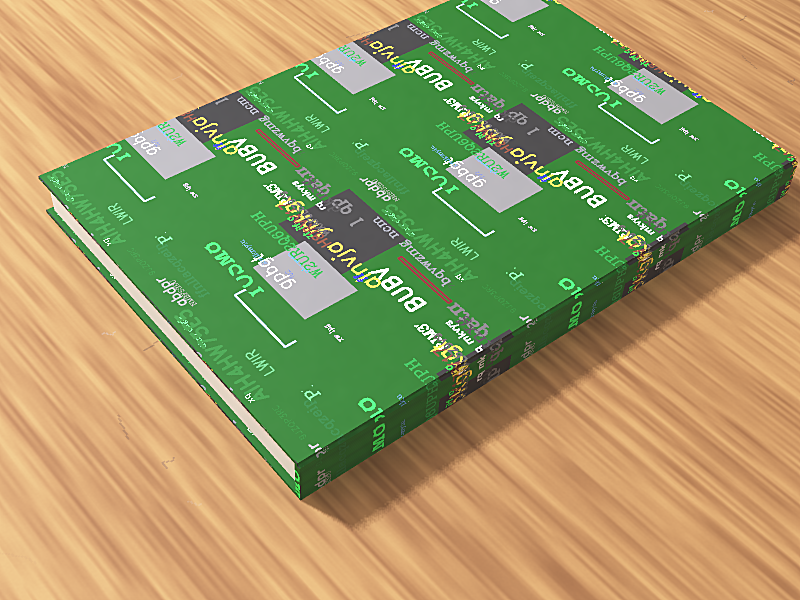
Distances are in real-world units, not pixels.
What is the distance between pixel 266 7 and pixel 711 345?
209mm

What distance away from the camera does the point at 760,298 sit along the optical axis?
1.149 ft

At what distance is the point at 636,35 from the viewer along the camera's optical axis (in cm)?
43.9

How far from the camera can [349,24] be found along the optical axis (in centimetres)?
43.7

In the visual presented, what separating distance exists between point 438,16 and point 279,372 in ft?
0.548

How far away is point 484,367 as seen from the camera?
12.50 inches

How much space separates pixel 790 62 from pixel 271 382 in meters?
0.239

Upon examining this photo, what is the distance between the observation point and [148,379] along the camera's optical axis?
0.320 meters

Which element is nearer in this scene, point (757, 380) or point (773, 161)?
point (757, 380)

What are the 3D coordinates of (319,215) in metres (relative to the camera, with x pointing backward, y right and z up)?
(-0.346, -0.023, 0.024)

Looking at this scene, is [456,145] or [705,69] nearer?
[456,145]

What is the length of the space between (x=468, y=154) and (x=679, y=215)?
65mm

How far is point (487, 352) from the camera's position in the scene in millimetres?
314

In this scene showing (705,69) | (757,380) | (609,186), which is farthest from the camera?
(705,69)

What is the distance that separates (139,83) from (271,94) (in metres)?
0.054

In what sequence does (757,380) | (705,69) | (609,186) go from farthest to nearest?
(705,69) → (609,186) → (757,380)

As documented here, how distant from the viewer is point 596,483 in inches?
11.94

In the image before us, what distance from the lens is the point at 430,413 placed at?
1.028 ft

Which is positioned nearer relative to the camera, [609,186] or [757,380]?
[757,380]

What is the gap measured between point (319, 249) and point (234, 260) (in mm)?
24

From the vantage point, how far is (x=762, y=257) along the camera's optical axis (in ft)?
1.188

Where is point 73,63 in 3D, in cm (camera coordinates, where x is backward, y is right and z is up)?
(-41.4, -11.2, 8.1)

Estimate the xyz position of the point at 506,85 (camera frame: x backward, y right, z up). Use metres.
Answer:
(-0.392, 0.034, 0.069)
